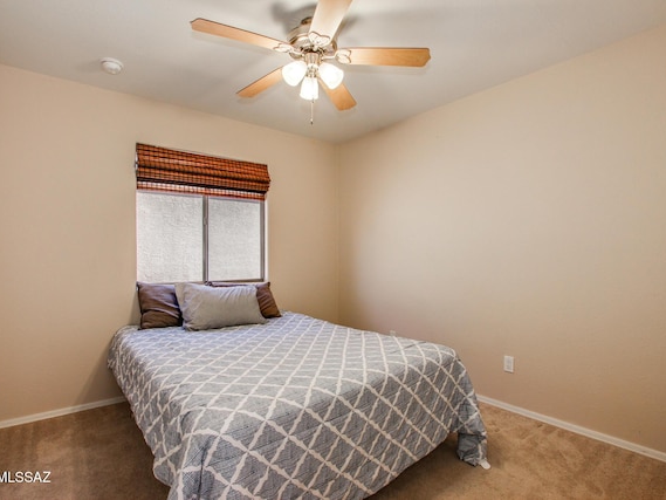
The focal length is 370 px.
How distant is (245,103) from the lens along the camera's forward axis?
301 cm

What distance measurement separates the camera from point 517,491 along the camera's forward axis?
1770 millimetres

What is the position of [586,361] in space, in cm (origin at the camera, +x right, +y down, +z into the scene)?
(159, 70, 234)

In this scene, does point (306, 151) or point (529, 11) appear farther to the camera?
point (306, 151)

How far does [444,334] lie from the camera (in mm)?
3104

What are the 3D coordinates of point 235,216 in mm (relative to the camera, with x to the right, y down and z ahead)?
(-937, -327, 3483)

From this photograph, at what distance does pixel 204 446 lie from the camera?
115 cm

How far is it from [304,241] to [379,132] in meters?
1.34

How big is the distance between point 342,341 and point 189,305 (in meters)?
1.20

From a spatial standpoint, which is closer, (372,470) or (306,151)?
(372,470)

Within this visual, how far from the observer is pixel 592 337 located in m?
2.32

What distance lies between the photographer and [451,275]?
3.05 meters

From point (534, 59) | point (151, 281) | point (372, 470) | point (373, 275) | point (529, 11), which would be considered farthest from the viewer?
point (373, 275)

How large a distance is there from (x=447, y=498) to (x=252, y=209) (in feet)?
9.13

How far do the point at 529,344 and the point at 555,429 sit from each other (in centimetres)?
53

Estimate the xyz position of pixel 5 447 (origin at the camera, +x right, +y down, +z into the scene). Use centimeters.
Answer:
(-192, 116, 208)

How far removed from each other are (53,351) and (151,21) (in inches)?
88.9

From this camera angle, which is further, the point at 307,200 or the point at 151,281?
the point at 307,200

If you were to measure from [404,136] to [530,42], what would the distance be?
4.33ft

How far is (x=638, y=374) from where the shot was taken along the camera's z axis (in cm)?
215

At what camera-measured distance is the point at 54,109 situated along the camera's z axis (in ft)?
8.23

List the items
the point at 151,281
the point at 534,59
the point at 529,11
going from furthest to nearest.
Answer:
the point at 151,281
the point at 534,59
the point at 529,11

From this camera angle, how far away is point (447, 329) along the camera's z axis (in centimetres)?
307
